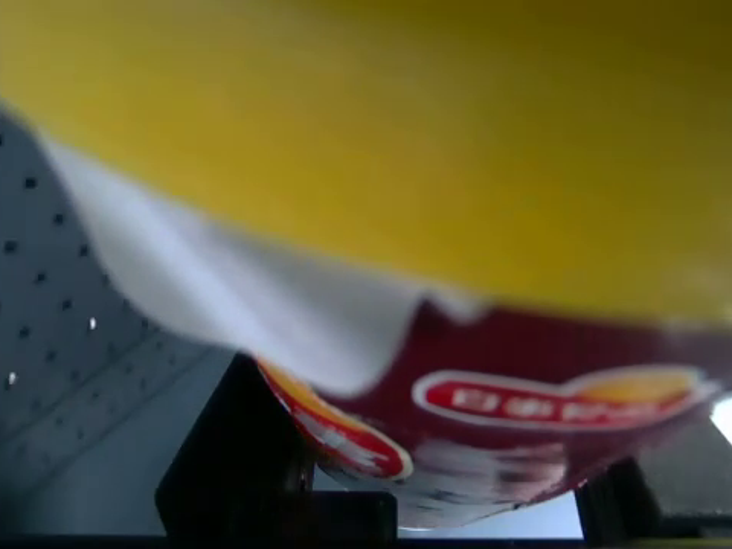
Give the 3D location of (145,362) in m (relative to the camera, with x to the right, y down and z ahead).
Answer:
(-0.147, 0.060, 0.353)

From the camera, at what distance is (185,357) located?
377 millimetres

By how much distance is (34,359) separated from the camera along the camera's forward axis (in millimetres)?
292

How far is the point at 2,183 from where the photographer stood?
0.777 feet

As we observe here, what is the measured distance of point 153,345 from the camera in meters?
0.350

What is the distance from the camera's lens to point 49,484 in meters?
0.340

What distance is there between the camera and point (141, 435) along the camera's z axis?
35.7cm

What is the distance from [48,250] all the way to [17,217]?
24 millimetres

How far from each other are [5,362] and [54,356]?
0.95 inches

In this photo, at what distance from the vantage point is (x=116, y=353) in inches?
13.09

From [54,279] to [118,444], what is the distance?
0.136m

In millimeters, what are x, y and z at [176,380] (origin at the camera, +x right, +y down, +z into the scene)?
(-137, 78, 381)

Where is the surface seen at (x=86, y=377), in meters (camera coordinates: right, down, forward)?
(-0.171, 0.064, 0.324)

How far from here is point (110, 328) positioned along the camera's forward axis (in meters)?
0.319

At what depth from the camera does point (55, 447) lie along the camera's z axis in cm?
33.2

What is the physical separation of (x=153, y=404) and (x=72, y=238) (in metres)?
0.148

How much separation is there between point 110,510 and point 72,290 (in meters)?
0.144
